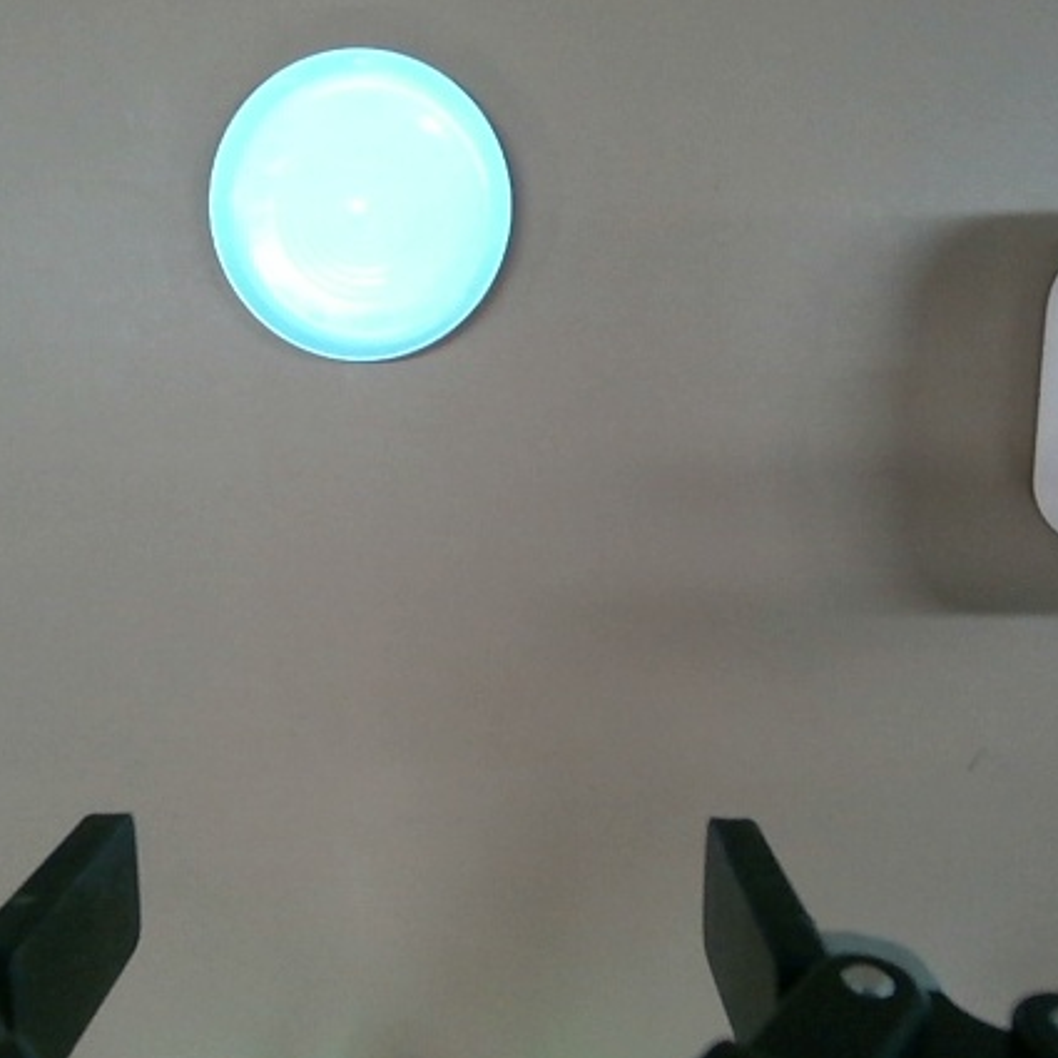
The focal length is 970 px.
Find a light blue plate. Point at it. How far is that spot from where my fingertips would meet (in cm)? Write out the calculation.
Where the fingertips would meet: at (420, 873), depth ≈ 16.4 cm
Light blue plate: at (359, 192), depth ≈ 59.8 cm
Forward = object depth − fingertip depth = 59.8 − 16.4 = 43.4 cm
Right of the fingertips ≈ -6.5 cm
Down from the fingertips ≈ -25.8 cm
Straight-line distance = √(forward² + right² + down²) = √(43.4² + (-6.5)² + (-25.8)²) = 50.9 cm
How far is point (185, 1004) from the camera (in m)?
0.70
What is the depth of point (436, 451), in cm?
63.0
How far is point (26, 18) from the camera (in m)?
0.59
